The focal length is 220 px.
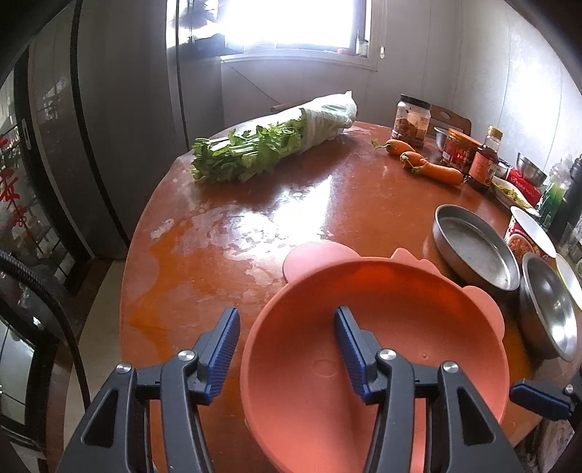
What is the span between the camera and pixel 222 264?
0.582 ft

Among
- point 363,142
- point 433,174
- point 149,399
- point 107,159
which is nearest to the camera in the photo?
point 149,399

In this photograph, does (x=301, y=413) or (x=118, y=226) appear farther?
(x=118, y=226)

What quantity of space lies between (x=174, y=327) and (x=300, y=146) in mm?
296

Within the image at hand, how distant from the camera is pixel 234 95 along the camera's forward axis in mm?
1045

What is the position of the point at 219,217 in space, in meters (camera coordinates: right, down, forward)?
(-0.071, -0.038, 0.221)

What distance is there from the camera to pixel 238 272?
0.565 feet

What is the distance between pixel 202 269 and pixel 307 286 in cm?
9.8

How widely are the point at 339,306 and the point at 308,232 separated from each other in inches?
3.92

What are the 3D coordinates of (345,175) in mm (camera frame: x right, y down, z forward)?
(81, -112, 300)

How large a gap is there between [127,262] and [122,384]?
0.155 metres

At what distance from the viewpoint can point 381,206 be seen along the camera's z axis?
0.823 feet

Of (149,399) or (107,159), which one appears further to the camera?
(107,159)

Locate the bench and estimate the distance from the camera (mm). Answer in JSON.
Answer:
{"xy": [255, 204], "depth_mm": 239}

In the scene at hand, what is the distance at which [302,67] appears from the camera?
3.118 feet

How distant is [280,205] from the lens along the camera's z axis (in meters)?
0.238

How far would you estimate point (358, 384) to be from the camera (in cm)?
7.3

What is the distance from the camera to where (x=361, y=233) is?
0.212 m
